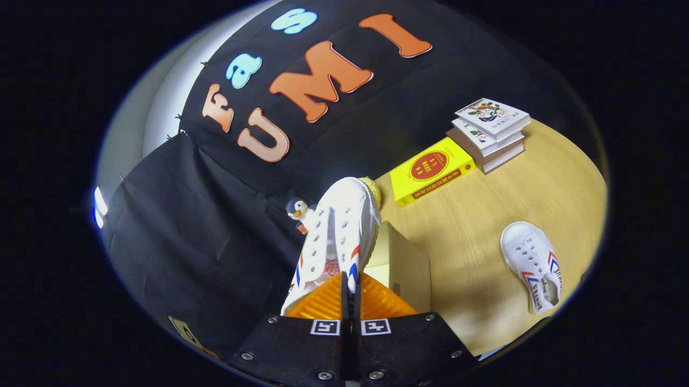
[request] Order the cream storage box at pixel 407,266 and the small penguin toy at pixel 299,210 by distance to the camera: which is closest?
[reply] Weighing the cream storage box at pixel 407,266 against the small penguin toy at pixel 299,210 for camera distance, the nearer is the cream storage box.
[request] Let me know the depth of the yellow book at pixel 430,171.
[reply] In camera coordinates, the yellow book at pixel 430,171 has a depth of 48.4 centimeters.
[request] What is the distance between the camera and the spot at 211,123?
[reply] The spot at 211,123 lies at roughly 75.1 centimeters from the camera.
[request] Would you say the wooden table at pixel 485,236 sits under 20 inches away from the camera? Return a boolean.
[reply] true
